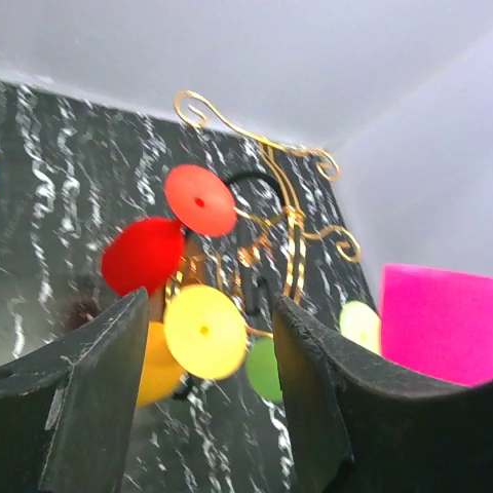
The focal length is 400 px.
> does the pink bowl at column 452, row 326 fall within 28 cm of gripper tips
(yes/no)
yes
